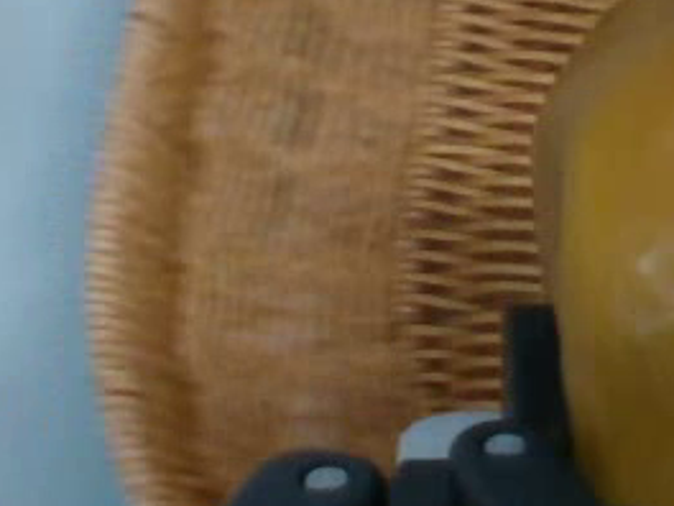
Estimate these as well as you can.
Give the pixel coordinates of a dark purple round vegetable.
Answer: There isn't a dark purple round vegetable in this view.
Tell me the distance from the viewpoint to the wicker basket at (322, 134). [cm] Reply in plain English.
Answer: The estimated depth of the wicker basket at (322, 134) from the camera is 37.0 centimetres.
